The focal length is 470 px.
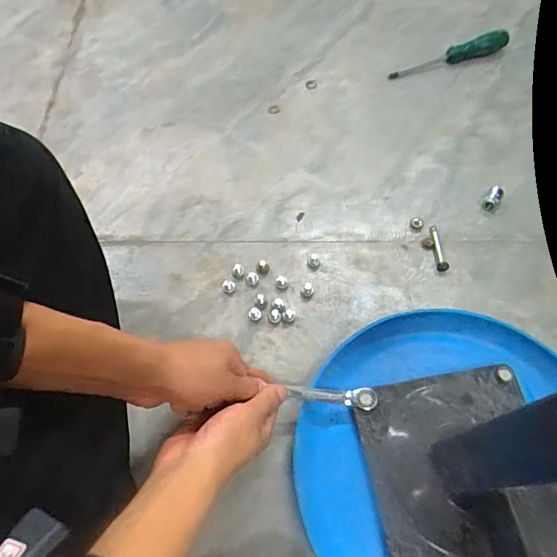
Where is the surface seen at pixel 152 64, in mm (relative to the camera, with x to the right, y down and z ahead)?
(-188, -320, 698)

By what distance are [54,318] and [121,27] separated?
60.8 centimetres

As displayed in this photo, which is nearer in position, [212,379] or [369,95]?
[212,379]

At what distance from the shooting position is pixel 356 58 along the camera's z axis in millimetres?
705

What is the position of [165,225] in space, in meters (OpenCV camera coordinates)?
(-0.136, -0.064, 0.564)

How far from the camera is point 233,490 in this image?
1.420ft

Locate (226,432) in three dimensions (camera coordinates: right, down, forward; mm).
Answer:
(-39, 116, 352)

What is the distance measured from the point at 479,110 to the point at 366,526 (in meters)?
0.562

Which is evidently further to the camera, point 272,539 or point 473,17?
point 473,17

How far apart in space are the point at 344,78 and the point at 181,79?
23.7 centimetres

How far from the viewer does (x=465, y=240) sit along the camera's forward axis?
0.563 m

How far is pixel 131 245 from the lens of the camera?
0.553m

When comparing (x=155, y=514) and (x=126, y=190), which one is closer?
(x=155, y=514)

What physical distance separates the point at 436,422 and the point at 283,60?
55.1 cm

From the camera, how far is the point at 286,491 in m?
0.426

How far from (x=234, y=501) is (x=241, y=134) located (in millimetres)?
446

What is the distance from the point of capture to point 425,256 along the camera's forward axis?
55.0cm

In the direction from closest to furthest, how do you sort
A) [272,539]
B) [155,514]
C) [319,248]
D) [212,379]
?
[155,514], [212,379], [272,539], [319,248]

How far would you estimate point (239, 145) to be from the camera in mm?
620

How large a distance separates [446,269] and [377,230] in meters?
0.092

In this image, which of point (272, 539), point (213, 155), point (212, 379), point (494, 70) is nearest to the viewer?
point (212, 379)

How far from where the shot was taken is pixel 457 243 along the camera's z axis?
1.834ft

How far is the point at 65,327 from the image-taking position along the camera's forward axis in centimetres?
30.1
